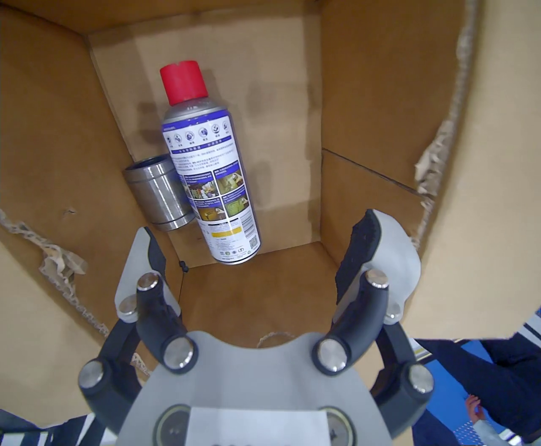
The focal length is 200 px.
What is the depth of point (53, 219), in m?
0.11
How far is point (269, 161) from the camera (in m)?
0.25
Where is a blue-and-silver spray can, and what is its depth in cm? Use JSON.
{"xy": [209, 177], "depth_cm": 17.6}
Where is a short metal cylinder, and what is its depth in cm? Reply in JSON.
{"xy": [157, 192], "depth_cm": 19.3}
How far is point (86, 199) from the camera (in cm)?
13.6
